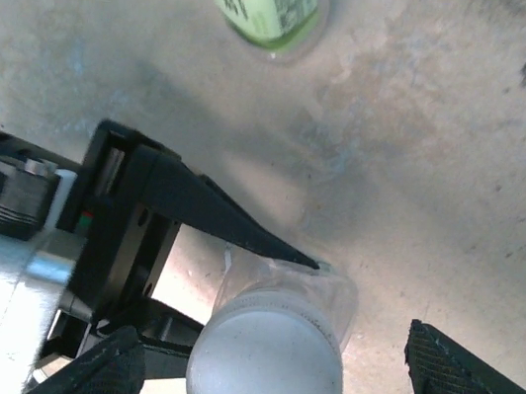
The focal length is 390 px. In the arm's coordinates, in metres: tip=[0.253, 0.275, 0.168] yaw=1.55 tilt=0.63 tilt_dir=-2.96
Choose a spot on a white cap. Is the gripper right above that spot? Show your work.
White cap: pixel (264, 380)
Going straight down, the gripper lands at: (275, 345)
Offset right in the picture ≈ -0.002 m
Offset up in the picture ≈ -0.008 m
Picture right, in the arm's axes = (cos(yaw), sin(yaw)) = (cos(1.55), sin(1.55)) = (0.021, 1.000)
Picture up, in the arm's axes = (-sin(yaw), cos(yaw)) = (-1.000, 0.021)
Move = offset right × picture right + offset up × picture up = -0.002 × (0.021, 1.000) + (-0.008) × (-1.000, 0.021) = (0.008, -0.002) m
Goal = tip + move = (0.253, 0.275) + (0.008, -0.002) = (0.261, 0.273) m
Length of the move = √(0.008² + (-0.002)²) = 0.008 m
Lined up (within 0.02 m)? 0.008 < 0.02, so yes
